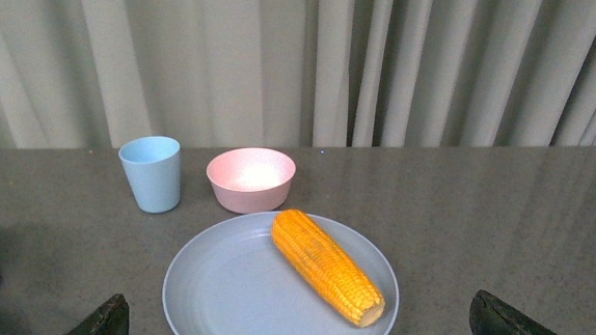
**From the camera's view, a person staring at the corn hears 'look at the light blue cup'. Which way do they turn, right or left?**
Left

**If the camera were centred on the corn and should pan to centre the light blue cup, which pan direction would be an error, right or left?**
Right

